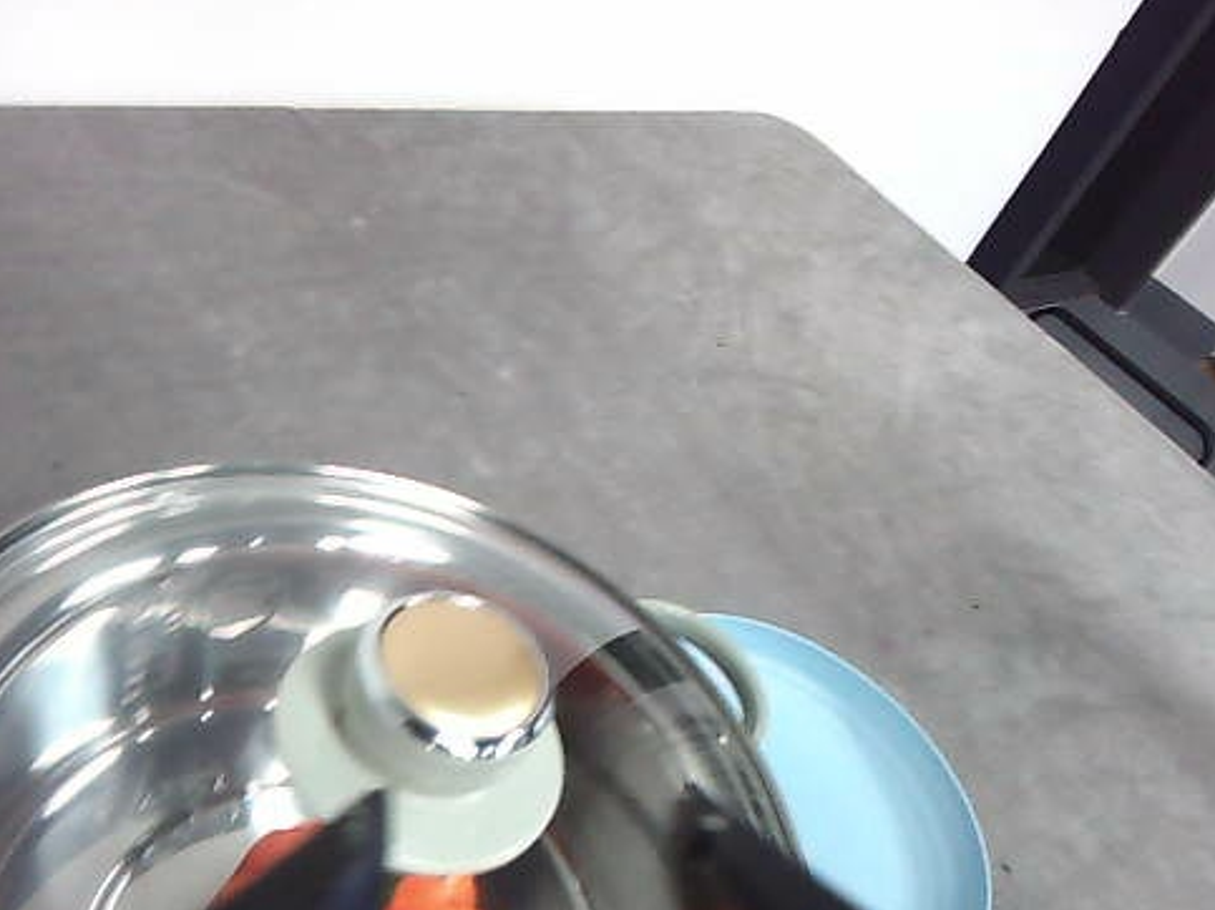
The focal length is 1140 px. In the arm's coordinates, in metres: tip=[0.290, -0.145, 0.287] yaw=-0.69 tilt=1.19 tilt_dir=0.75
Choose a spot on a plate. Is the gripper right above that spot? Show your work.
Plate: at (886, 830)
Spot straight below the gripper: below the image
Error right in the image ~ 0.257 m
Error up in the image ~ 0.233 m
Image right, in the arm's axes = (cos(yaw), sin(yaw)) = (cos(-0.69), sin(-0.69)) = (0.771, -0.637)
Image up, in the arm's axes = (-sin(yaw), cos(yaw)) = (0.637, 0.771)
Move = error right * image right + error up * image up = 0.257 * (0.771, -0.637) + 0.233 * (0.637, 0.771) = (0.347, 0.016) m
Target = tip + move = (0.290, -0.145) + (0.347, 0.016) = (0.637, -0.129) m
Length of the move = sqrt(0.347**2 + 0.016**2) = 0.347 m
Lined up (within 0.02 m)? 0.347 >= 0.02, so no
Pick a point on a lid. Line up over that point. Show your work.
Lid: at (194, 657)
Spot straight below the gripper: below the image
Error right in the image ~ -0.055 m
Error up in the image ~ 0.161 m
Image right, in the arm's axes = (cos(yaw), sin(yaw)) = (cos(-0.69), sin(-0.69)) = (0.771, -0.637)
Image up, in the arm's axes = (-sin(yaw), cos(yaw)) = (0.637, 0.771)
Move = error right * image right + error up * image up = -0.055 * (0.771, -0.637) + 0.161 * (0.637, 0.771) = (0.060, 0.159) m
Target = tip + move = (0.290, -0.145) + (0.060, 0.159) = (0.350, 0.014) m
Length of the move = sqrt(0.060**2 + 0.159**2) = 0.170 m
Lined up already (within 0.02 m)? 0.170 >= 0.02, so no
